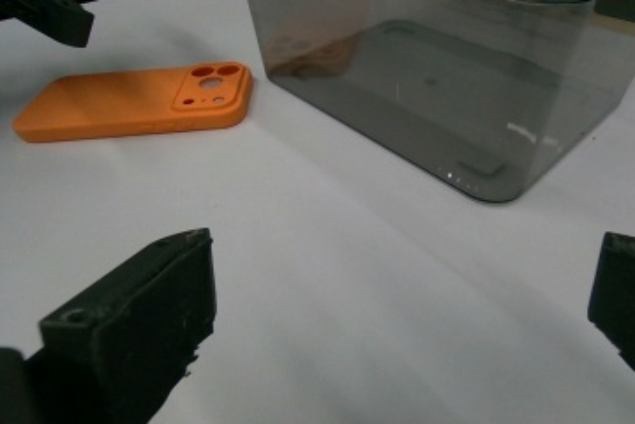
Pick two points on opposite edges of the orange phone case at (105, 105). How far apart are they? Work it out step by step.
Real size ≈ 15.7 cm
Edge pixels: (20, 113), (248, 92)
Size in pixels = √((248 - 20)² + (113 - 92)²) = 229 px
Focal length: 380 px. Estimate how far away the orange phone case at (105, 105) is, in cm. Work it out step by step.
Distance = focal length × real size / size in pixels = 380 × 15.7 / 229 = 26.1 cm
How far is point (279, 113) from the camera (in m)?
0.270
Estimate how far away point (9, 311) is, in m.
0.171
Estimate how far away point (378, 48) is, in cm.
19.3
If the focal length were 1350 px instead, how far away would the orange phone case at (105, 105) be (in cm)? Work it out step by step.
Distance = focal length × real size / size in pixels = 1350 × 15.7 / 229 = 92.6 cm
